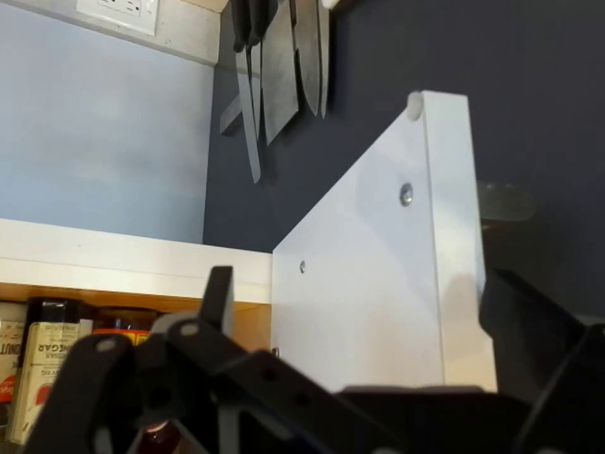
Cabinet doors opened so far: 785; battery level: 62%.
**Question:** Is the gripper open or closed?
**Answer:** It is open.

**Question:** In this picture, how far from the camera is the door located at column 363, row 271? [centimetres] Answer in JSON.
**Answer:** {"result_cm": 23.3}

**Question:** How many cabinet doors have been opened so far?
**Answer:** 785 cabinet doors

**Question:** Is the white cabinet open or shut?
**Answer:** The white cabinet is open.

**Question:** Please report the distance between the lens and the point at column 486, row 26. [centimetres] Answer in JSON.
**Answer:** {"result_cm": 31.5}

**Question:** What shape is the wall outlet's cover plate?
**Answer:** The outlet's cover plate is rectangular.

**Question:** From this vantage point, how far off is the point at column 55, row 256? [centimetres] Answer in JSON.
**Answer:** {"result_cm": 35.5}

